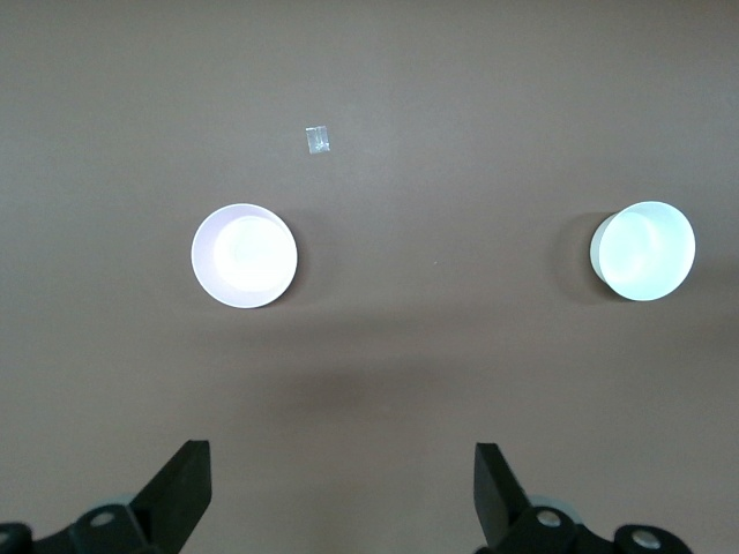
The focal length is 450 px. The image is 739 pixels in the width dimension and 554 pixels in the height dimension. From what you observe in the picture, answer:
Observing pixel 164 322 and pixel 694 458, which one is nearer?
pixel 164 322

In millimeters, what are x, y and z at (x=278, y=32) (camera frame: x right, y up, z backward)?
(-110, 291, -519)

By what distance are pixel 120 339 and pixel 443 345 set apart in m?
0.412

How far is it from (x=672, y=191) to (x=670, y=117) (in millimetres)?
91

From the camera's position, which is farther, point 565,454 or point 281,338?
point 565,454

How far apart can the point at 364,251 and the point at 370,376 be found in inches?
6.46

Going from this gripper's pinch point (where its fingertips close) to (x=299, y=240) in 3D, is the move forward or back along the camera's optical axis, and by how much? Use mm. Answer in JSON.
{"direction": "forward", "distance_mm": 392}

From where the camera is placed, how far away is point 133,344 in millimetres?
565

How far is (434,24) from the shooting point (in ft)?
1.723

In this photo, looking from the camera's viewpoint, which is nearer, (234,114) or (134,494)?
(234,114)

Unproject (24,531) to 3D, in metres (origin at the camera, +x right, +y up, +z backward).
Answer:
(-0.077, -0.055, -0.099)

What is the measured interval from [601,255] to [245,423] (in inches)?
19.60

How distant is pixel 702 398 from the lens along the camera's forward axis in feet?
1.995

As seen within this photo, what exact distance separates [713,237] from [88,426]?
0.848 meters

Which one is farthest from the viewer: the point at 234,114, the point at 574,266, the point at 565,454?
the point at 565,454

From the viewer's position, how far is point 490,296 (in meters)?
0.575

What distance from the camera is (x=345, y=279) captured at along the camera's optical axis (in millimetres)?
565

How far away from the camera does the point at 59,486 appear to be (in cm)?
58.6

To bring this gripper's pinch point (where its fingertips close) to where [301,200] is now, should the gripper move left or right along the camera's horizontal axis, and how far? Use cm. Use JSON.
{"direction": "left", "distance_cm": 7.7}

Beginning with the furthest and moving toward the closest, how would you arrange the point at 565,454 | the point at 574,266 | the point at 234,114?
the point at 565,454
the point at 574,266
the point at 234,114

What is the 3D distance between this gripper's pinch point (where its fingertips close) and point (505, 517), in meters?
0.067

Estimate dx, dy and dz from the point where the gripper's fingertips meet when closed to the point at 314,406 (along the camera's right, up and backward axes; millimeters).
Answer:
(-66, -102, -422)

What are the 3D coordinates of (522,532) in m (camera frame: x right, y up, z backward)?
(0.034, -0.056, -0.100)

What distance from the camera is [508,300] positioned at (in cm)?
57.7

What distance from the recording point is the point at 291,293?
56.5 centimetres

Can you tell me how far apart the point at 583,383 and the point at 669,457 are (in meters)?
0.170

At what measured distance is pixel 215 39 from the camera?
20.36 inches
